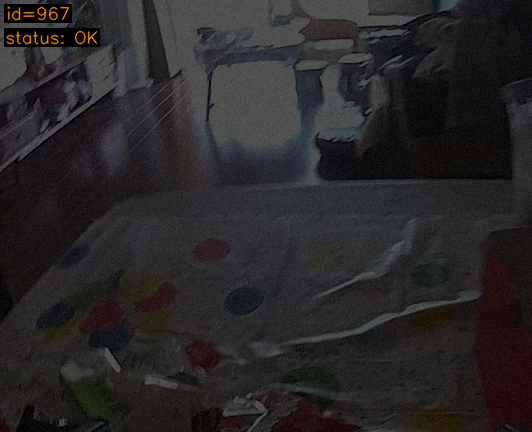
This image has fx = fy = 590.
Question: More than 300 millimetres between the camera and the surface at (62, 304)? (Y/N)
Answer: Y

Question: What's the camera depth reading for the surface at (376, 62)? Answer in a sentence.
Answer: In camera coordinates, the surface at (376, 62) has a depth of 2845 millimetres.

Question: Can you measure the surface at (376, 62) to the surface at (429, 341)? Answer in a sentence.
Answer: From the surface at (376, 62) to the surface at (429, 341) it is 2556 millimetres.

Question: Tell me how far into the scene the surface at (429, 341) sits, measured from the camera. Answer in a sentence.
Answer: From the viewpoint of this photo, the surface at (429, 341) is 473 millimetres away.

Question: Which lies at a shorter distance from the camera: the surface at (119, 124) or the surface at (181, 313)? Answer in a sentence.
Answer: Of the surface at (119, 124) and the surface at (181, 313), the camera is closer to the surface at (181, 313).

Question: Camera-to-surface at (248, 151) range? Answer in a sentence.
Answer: From the lens, the surface at (248, 151) is about 3338 millimetres away.

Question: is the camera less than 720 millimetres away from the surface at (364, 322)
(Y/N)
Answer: Y

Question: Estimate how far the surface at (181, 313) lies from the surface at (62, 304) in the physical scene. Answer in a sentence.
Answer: Taking depth into account, the surface at (62, 304) and the surface at (181, 313) are 137 millimetres apart.

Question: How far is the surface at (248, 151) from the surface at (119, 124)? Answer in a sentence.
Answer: The segment joining the surface at (248, 151) and the surface at (119, 124) has a length of 1243 millimetres.

